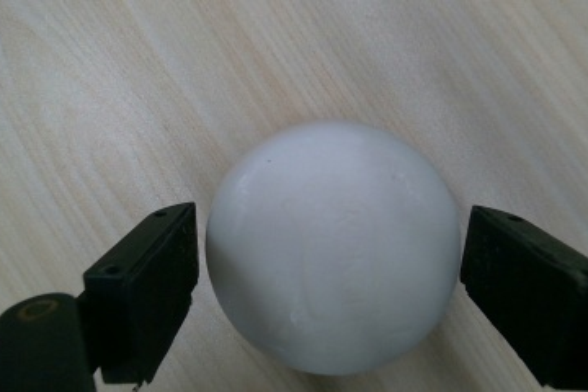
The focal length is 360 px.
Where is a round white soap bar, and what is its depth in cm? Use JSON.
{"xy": [332, 227], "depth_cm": 7.1}
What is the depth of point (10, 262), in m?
0.123
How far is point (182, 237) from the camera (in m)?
0.082
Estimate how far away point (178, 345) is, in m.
0.123
